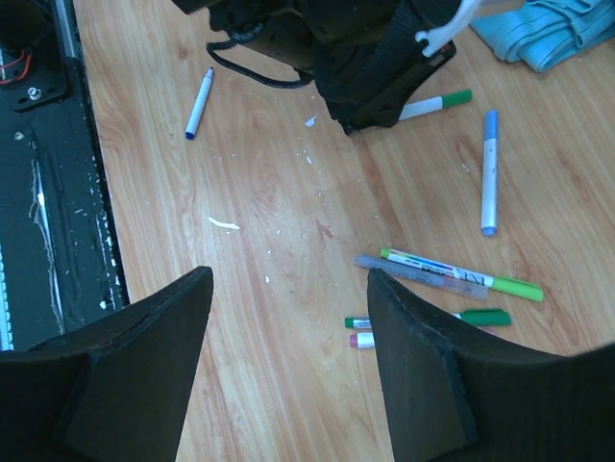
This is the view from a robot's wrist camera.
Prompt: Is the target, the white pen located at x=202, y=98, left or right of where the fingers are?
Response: Left!

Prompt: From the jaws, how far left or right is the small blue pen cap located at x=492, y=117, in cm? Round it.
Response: 19 cm to the right to line up with the small blue pen cap located at x=492, y=117.

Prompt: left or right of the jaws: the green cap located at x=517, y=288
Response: The answer is right.

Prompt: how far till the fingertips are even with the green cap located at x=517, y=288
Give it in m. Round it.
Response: 0.09 m more.

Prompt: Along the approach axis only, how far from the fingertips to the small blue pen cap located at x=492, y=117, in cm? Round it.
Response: 23 cm from the fingertips.

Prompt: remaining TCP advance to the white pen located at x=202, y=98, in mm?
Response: Around 283 mm forward.

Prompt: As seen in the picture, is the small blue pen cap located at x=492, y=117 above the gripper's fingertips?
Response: Yes.

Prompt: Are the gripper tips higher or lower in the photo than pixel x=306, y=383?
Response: The gripper tips are higher in the photo.

